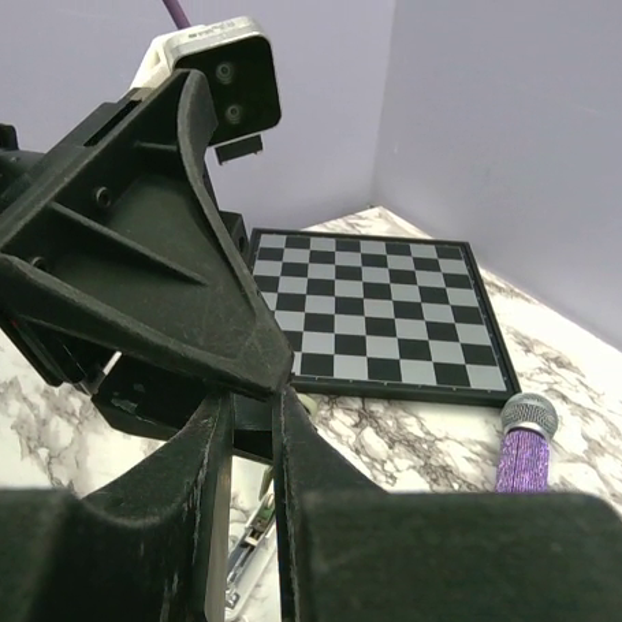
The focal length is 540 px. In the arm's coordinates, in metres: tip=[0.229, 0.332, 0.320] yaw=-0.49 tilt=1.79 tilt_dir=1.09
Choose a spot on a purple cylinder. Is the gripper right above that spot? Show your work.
Purple cylinder: at (524, 464)
Going straight down, the gripper lands at: (255, 401)
Offset right in the picture ≈ 0.226 m
Offset up in the picture ≈ 0.185 m, after correcting for the viewing angle (in raw pixels, the point is below the landing spot)
Picture right, in the arm's axes = (cos(yaw), sin(yaw)) = (cos(-0.49), sin(-0.49)) = (0.882, -0.471)
Picture up, in the arm's axes = (-sin(yaw), cos(yaw)) = (0.471, 0.882)
Move = offset right × picture right + offset up × picture up = 0.226 × (0.882, -0.471) + 0.185 × (0.471, 0.882) = (0.286, 0.057) m
Goal = tip + move = (0.229, 0.332) + (0.286, 0.057) = (0.515, 0.389) m
Distance to move = √(0.286² + 0.057²) = 0.292 m
Lined up (within 0.02 m)? 0.292 ≥ 0.02, so no
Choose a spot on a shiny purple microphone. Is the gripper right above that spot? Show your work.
Shiny purple microphone: at (529, 420)
Going straight down, the gripper lands at: (255, 401)
Offset right in the picture ≈ 0.248 m
Offset up in the picture ≈ 0.233 m, after correcting for the viewing angle (in raw pixels, the point is below the landing spot)
Picture right, in the arm's axes = (cos(yaw), sin(yaw)) = (cos(-0.49), sin(-0.49)) = (0.882, -0.471)
Picture up, in the arm's axes = (-sin(yaw), cos(yaw)) = (0.471, 0.882)
Move = offset right × picture right + offset up × picture up = 0.248 × (0.882, -0.471) + 0.233 × (0.471, 0.882) = (0.328, 0.089) m
Goal = tip + move = (0.229, 0.332) + (0.328, 0.089) = (0.557, 0.421) m
Distance to move = √(0.328² + 0.089²) = 0.340 m
Lined up (within 0.02 m)? 0.340 ≥ 0.02, so no
